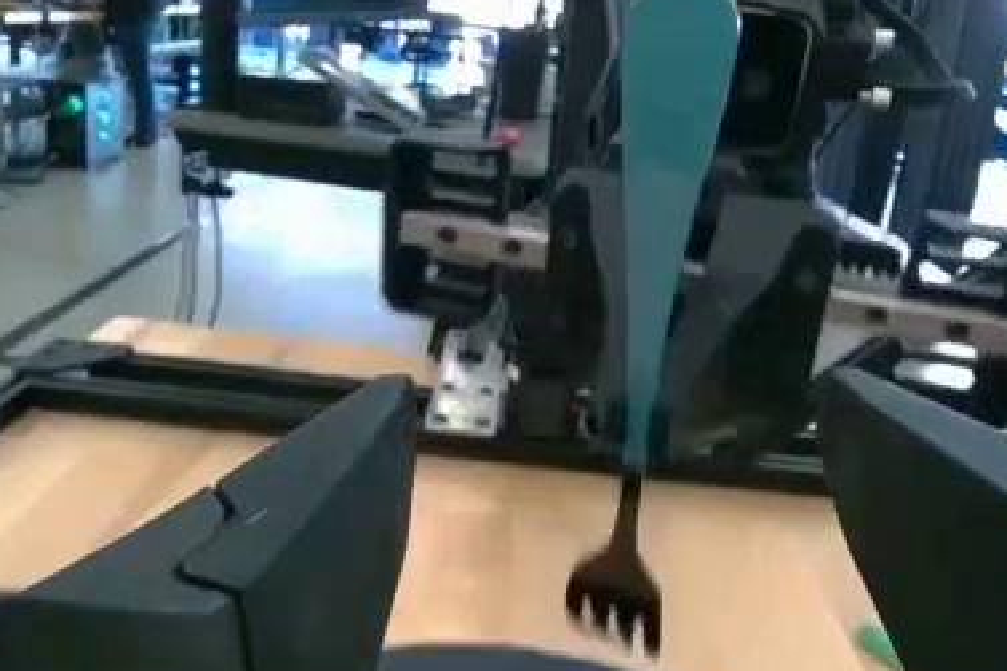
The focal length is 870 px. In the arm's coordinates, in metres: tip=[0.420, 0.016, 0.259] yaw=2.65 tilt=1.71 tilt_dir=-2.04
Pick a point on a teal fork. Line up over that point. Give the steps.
Teal fork: at (663, 161)
Spot straight below the gripper: below the image
Error right in the image ≈ 0.009 m
Error up in the image ≈ 0.042 m
Image right, in the arm's axes = (cos(yaw), sin(yaw)) = (cos(2.65), sin(2.65)) = (-0.882, 0.472)
Image up, in the arm's axes = (-sin(yaw), cos(yaw)) = (-0.472, -0.882)
Move = error right * image right + error up * image up = 0.009 * (-0.882, 0.472) + 0.042 * (-0.472, -0.882) = (-0.028, -0.033) m
Goal = tip + move = (0.420, 0.016) + (-0.028, -0.033) = (0.392, -0.017) m
Distance to move = sqrt((-0.028)^2 + (-0.033)^2) = 0.043 m
Lined up before moving (within 0.02 m)? 0.043 >= 0.02, so no
